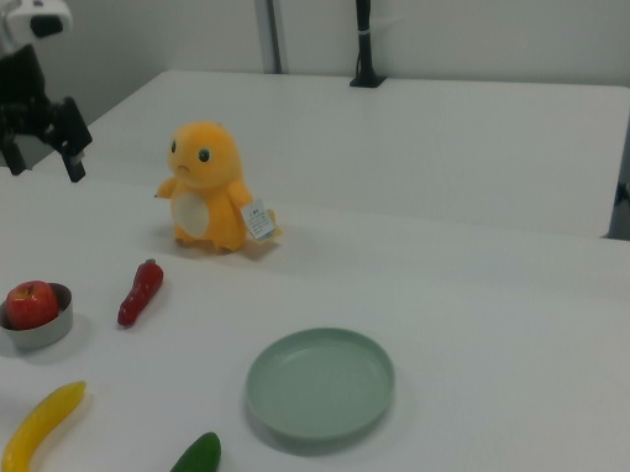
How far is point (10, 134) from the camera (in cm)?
89.8
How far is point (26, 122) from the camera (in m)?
0.850
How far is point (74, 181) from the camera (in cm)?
89.2
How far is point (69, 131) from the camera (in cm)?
84.2
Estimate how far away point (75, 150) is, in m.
0.855
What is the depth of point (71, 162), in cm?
88.0
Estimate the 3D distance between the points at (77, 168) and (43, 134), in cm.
5.6
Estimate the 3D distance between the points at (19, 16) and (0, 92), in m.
0.085
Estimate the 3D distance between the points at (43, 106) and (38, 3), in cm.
11.2
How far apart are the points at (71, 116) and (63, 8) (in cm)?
11.7
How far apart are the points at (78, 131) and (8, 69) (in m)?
0.103
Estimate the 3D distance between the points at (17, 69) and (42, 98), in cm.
4.5
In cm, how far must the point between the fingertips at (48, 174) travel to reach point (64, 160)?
5.8
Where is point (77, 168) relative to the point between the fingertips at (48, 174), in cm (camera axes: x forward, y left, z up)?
-3.9, -4.5, 0.4
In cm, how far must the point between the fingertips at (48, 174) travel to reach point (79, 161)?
6.1
